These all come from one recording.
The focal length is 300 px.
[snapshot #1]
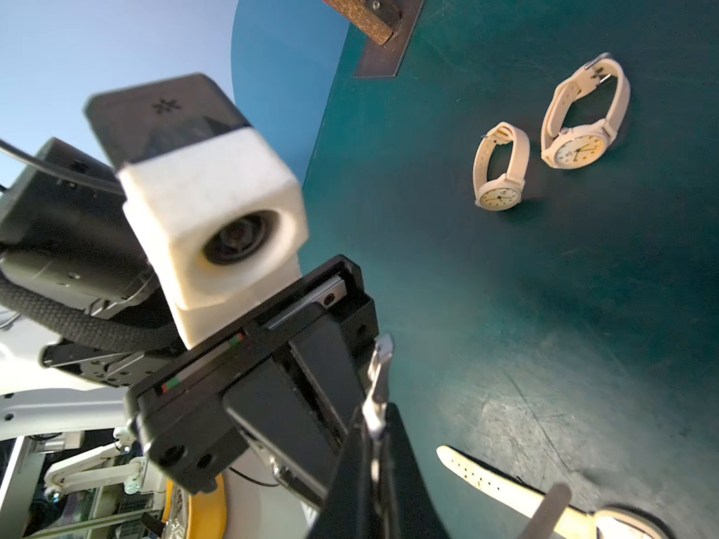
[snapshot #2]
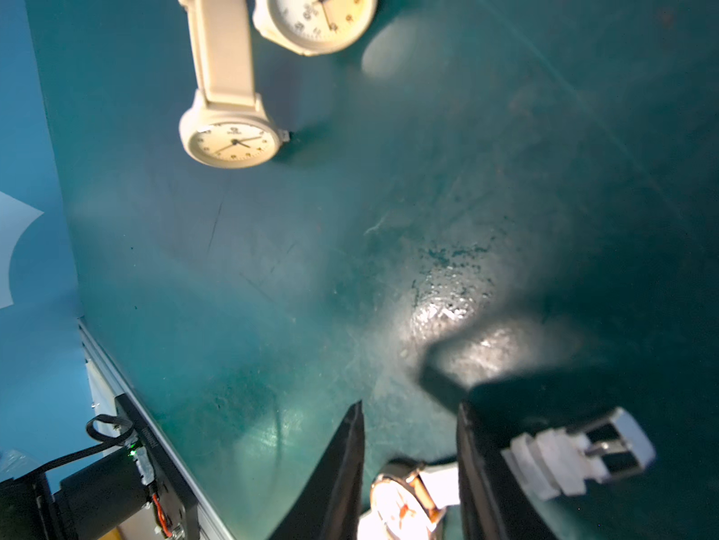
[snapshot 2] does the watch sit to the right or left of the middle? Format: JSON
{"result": "left"}
